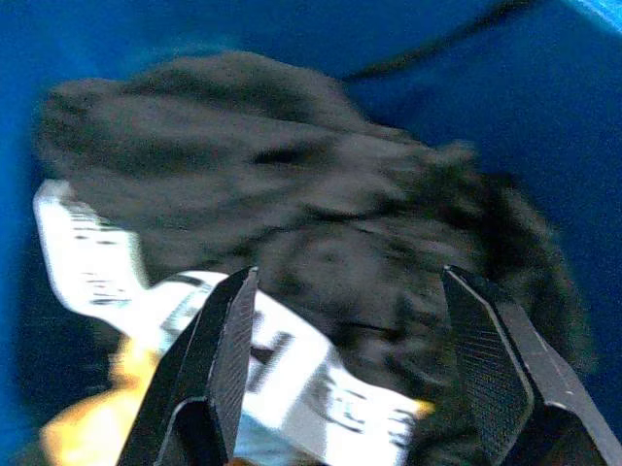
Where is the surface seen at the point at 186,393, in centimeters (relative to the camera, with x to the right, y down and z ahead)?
(-2.2, 2.8, 6.7)

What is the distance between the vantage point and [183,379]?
0.07 meters

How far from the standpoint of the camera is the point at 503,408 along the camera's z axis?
0.248 feet

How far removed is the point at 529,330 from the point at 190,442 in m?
0.07

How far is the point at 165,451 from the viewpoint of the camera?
63 mm

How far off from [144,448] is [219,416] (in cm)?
1.3

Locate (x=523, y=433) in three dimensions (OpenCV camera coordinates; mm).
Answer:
(37, 37, 70)

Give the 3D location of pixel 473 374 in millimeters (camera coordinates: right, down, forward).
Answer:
(37, 34, 91)

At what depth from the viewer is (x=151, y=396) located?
7.1cm

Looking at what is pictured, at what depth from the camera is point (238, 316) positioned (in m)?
0.09

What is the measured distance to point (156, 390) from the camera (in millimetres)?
71

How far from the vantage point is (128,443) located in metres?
0.07

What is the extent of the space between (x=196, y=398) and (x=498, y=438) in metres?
0.06

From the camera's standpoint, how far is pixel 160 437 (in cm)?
6.3

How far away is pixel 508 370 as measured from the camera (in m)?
0.07

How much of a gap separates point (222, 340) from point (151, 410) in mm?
17
